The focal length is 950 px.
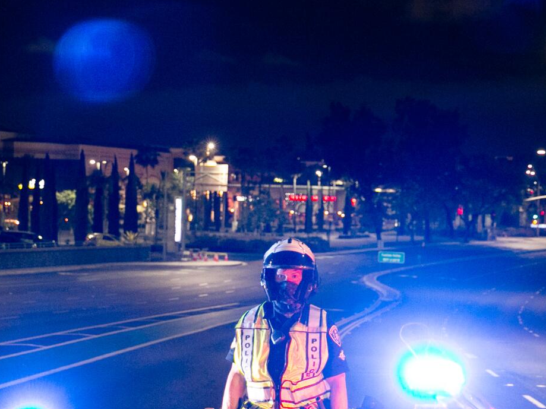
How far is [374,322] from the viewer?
30.9 metres

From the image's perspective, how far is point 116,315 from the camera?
3016cm

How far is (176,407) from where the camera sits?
13875mm

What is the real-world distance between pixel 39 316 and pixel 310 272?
24.7 meters

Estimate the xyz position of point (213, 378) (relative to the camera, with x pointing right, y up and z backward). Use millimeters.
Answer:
(-1078, -3163, -17193)

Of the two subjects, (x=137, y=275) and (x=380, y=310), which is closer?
(x=380, y=310)

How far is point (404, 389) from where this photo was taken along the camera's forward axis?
12.7ft

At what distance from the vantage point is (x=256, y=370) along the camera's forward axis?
17.2 feet

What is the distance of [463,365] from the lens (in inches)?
153

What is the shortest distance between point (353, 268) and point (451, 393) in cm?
6433

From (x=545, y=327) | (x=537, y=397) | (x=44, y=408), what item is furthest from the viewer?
(x=545, y=327)

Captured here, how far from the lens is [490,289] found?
5517 centimetres

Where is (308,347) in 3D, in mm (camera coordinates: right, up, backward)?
(195, -796, -5263)

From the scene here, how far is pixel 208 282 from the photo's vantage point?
50148mm

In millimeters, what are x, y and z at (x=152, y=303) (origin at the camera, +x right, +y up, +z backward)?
(-4533, -3738, -35653)

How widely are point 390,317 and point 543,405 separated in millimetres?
17748

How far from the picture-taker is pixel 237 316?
30.3 metres

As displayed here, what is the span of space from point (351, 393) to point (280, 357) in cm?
1038

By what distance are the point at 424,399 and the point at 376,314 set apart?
3079cm

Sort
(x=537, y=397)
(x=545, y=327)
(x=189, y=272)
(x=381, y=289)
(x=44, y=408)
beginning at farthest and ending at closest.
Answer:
(x=189, y=272)
(x=381, y=289)
(x=545, y=327)
(x=537, y=397)
(x=44, y=408)

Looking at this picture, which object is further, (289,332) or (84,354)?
(84,354)

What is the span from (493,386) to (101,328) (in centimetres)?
1199
